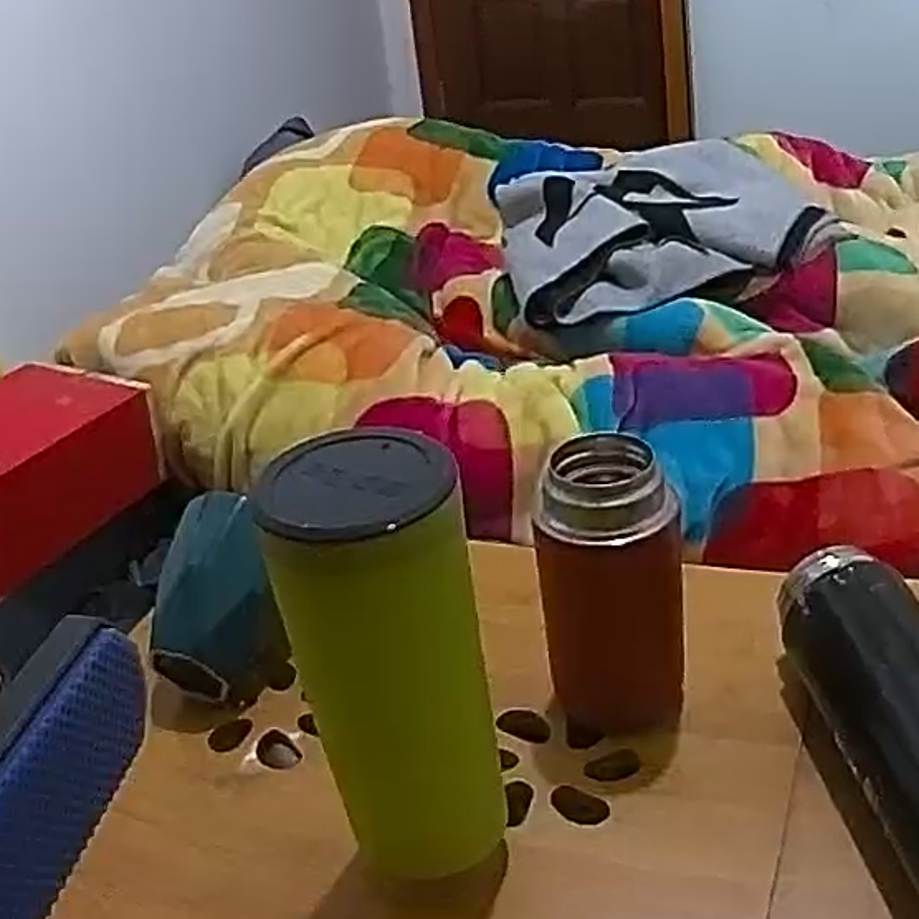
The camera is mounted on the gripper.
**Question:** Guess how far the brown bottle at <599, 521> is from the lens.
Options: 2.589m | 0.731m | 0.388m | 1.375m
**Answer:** 0.388m

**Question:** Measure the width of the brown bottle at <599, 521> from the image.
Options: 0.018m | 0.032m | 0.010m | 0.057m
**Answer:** 0.057m

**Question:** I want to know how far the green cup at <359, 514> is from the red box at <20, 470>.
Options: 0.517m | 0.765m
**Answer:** 0.517m

